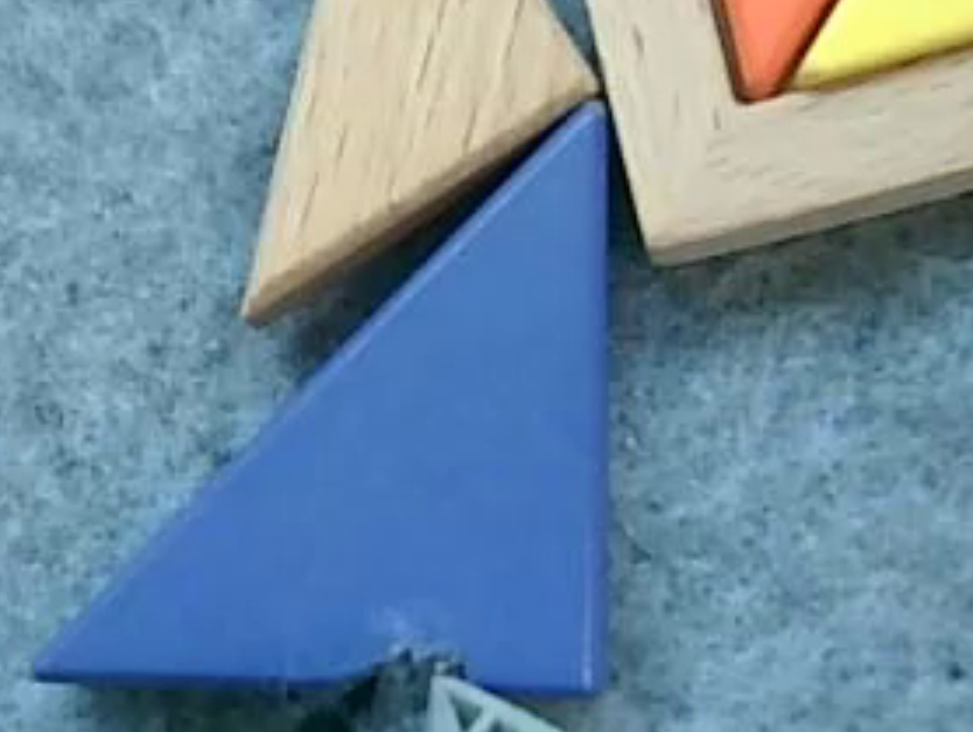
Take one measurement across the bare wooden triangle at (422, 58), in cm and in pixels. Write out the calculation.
Physical size ≈ 2.4 cm
Edge pixels: (305, 31), (591, 99)
Apparent size = √((591 - 305)² + (99 - 31)²) = 294 px
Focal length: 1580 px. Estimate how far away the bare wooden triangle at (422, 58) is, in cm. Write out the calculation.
Depth = focal length · physical size / apparent size = 1580 · 2.4 / 294 = 12.9 cm
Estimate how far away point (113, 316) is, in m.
0.137
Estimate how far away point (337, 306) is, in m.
0.134
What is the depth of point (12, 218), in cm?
13.9
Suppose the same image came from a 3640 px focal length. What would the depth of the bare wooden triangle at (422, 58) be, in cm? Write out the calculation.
Depth = focal length · physical size / apparent size = 3640 · 2.4 / 294 = 29.7 cm
